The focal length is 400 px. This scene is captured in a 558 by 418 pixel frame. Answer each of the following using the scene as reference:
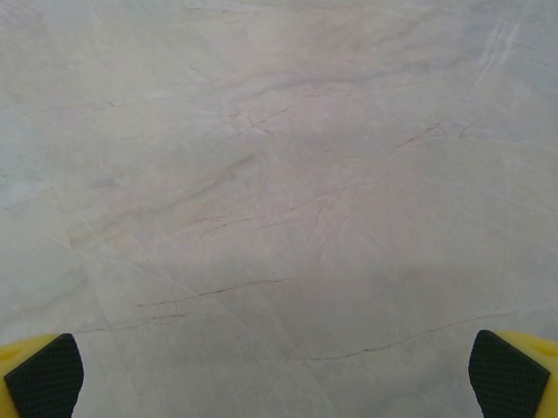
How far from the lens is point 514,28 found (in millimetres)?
269

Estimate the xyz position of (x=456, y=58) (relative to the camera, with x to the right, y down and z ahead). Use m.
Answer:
(0.111, -0.094, 0.251)

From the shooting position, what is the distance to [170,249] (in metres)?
0.18

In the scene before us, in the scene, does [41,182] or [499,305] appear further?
[41,182]

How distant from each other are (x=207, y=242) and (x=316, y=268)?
0.161 ft

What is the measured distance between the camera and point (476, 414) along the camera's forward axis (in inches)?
5.45

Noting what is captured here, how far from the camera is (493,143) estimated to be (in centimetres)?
20.9

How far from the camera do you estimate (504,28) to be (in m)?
0.27

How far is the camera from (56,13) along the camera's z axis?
11.38 inches

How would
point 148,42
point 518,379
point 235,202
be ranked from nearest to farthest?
point 518,379
point 235,202
point 148,42

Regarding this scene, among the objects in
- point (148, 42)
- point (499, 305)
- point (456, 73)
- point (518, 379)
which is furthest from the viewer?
point (148, 42)

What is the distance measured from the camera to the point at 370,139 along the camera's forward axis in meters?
0.21

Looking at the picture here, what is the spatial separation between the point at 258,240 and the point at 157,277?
0.05 metres

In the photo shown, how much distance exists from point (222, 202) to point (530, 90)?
189 mm

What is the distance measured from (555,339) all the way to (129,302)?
165 mm

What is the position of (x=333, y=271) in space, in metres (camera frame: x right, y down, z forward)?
(0.023, 0.026, 0.169)

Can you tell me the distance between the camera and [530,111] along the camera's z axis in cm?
22.2

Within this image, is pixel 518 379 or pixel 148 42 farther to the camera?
pixel 148 42

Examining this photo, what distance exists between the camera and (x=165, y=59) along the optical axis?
256 millimetres

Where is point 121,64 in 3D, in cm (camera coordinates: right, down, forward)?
(-10.2, -9.3, 25.4)

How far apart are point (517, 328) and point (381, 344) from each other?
53mm

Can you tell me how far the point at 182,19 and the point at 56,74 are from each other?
9.4 cm

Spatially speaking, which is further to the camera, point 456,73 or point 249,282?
point 456,73
